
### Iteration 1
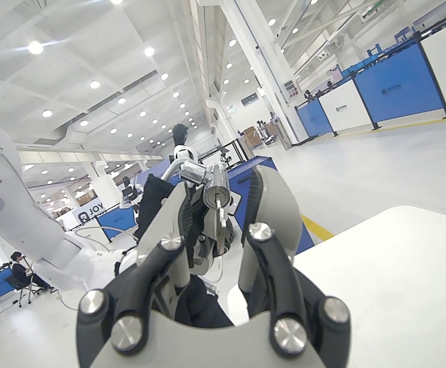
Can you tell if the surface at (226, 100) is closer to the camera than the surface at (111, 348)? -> no
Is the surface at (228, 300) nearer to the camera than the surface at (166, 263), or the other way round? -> the surface at (166, 263)
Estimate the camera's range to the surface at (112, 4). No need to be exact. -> 312 centimetres
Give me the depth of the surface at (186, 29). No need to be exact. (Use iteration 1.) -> 464 centimetres

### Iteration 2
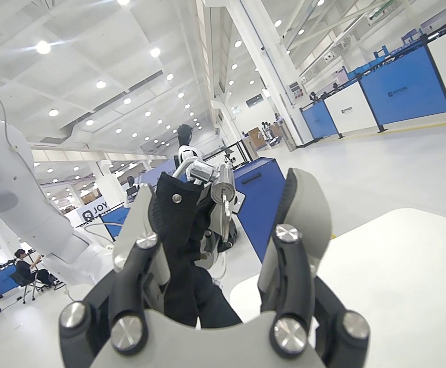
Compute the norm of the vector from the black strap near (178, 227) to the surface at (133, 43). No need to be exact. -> 515 centimetres
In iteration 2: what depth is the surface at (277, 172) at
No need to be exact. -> 154 centimetres

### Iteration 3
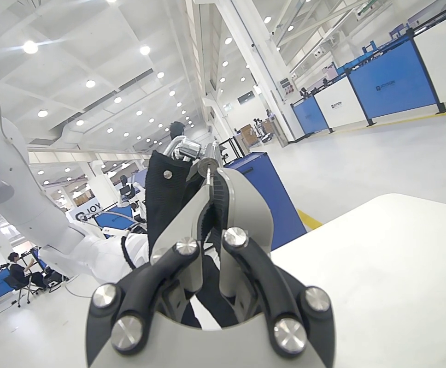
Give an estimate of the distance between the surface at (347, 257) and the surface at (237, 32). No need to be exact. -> 457 centimetres
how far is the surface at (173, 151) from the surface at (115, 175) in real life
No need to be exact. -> 636 centimetres
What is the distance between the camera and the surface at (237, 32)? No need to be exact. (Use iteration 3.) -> 404 centimetres

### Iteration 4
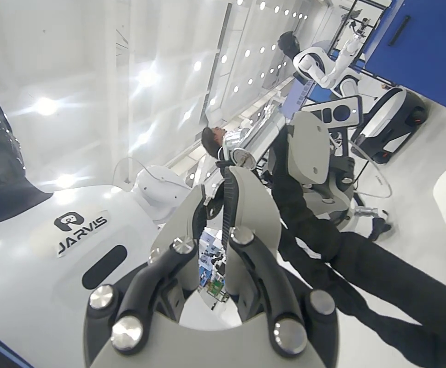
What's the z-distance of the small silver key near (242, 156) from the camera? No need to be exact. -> 15 centimetres
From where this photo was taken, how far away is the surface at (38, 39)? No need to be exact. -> 254 centimetres
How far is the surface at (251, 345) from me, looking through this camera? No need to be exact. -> 6 centimetres
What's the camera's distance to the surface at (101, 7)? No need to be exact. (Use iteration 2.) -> 307 centimetres
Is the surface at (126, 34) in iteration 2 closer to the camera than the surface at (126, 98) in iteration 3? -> yes
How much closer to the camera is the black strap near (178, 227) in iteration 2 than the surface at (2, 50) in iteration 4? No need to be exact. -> 211 centimetres
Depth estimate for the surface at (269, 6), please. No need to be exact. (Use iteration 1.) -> 508 centimetres
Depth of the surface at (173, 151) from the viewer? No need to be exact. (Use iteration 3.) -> 20 centimetres
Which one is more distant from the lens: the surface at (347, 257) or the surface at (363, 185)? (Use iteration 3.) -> the surface at (363, 185)
